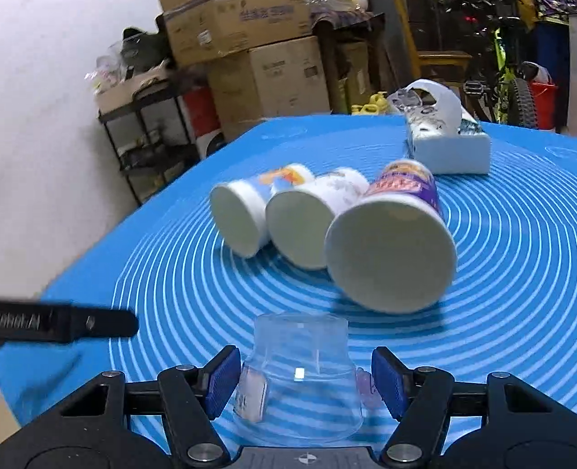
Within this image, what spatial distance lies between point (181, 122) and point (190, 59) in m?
0.252

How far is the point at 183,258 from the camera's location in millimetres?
328

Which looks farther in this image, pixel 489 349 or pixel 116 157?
pixel 116 157

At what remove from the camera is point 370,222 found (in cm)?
18.7

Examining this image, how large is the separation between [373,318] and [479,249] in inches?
4.44

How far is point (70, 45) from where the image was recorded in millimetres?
989

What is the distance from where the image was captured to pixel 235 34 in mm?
924

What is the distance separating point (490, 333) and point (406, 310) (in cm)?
5.8

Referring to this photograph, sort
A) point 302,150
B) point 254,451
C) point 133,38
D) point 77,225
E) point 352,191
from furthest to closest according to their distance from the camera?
point 77,225, point 133,38, point 302,150, point 352,191, point 254,451

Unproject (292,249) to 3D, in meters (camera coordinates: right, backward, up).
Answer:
(0.003, -0.268, -0.012)

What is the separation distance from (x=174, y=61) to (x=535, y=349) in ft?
4.287

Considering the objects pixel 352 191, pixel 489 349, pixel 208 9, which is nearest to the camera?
pixel 489 349

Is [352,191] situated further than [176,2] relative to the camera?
No

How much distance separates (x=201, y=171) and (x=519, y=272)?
468 mm

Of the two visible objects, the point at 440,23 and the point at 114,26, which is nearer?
the point at 114,26

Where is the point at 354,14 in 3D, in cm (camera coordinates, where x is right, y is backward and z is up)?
(28.5, -131.4, 104.2)

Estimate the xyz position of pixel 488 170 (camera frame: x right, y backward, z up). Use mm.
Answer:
(226, -334, 80)

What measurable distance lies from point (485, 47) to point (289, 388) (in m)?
1.627

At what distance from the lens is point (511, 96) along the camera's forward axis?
743 mm

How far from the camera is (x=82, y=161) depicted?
1.179 meters

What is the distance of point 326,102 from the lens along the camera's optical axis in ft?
4.370

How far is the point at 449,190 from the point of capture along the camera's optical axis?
32.6cm

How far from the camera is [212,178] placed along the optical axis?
488 millimetres
